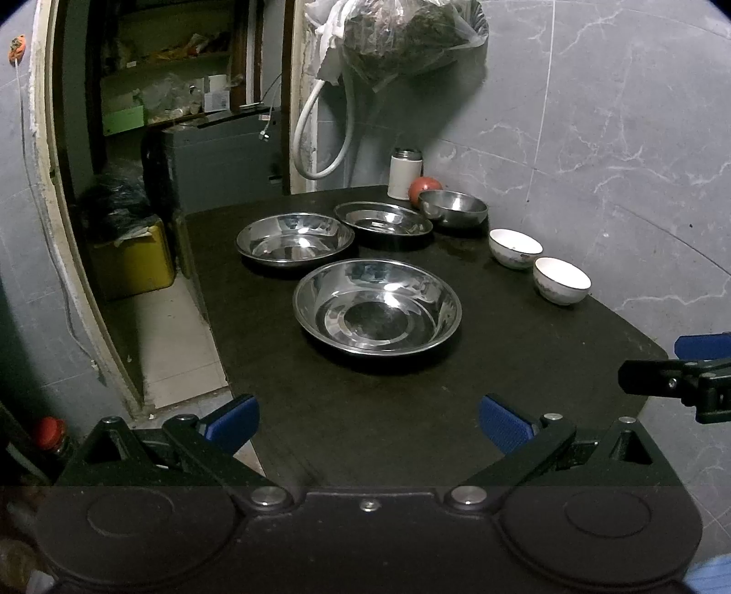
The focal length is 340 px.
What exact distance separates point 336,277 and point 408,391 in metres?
0.16

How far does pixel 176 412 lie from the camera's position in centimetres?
106.6

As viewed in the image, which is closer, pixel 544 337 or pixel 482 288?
pixel 544 337

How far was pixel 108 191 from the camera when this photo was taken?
4.102 ft

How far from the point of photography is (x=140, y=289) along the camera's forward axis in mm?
1563

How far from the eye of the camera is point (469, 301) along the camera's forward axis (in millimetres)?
404

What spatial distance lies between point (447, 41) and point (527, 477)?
61.9 centimetres

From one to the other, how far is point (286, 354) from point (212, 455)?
241 mm

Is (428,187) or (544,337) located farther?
(428,187)

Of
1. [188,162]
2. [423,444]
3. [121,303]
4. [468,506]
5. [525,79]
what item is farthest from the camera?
[121,303]

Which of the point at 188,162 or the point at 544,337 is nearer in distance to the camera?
the point at 544,337

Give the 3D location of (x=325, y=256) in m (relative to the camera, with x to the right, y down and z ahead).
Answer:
(-0.055, -0.070, 0.420)

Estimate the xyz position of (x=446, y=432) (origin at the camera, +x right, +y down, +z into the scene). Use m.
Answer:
(0.060, 0.095, 0.252)

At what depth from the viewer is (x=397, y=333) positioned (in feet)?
1.12

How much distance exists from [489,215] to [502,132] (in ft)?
0.52

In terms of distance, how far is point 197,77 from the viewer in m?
1.43

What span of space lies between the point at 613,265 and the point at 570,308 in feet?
0.34

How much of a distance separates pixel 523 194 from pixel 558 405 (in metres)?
0.38

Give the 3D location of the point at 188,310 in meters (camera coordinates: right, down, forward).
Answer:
(-0.899, -0.010, 1.532)

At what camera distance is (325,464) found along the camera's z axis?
0.736 feet

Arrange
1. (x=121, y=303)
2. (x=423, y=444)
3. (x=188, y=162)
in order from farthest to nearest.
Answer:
(x=121, y=303) → (x=188, y=162) → (x=423, y=444)

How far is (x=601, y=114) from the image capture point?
338 millimetres

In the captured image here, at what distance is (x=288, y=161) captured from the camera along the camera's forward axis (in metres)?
0.95
